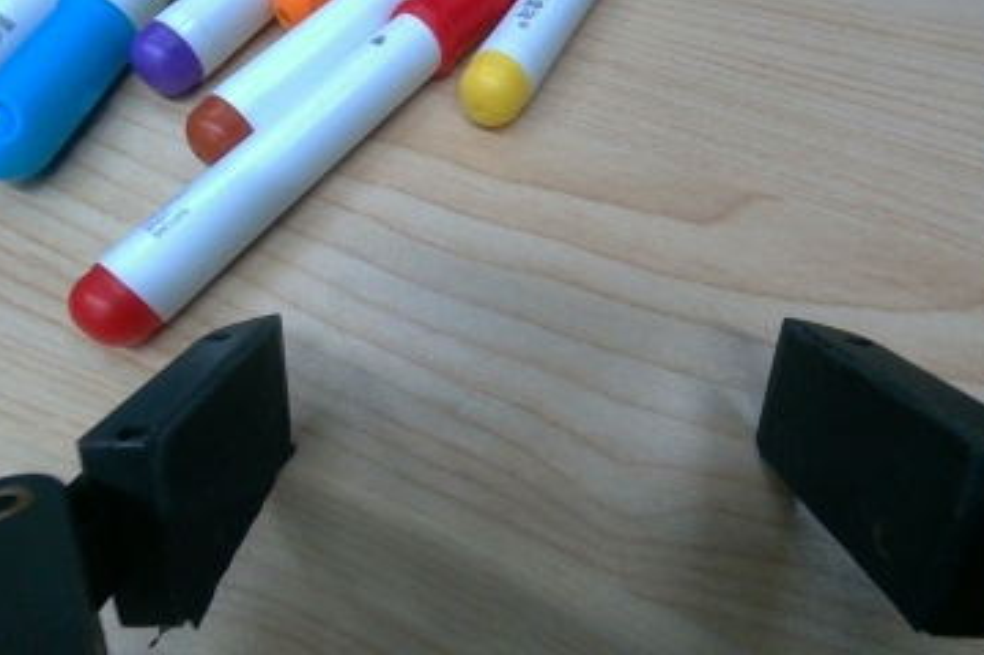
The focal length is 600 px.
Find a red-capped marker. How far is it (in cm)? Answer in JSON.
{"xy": [160, 264], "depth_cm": 10.4}
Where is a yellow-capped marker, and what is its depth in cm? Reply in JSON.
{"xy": [516, 56], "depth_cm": 12.6}
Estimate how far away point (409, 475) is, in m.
0.10
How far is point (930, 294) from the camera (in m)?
0.12
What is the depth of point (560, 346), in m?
0.11
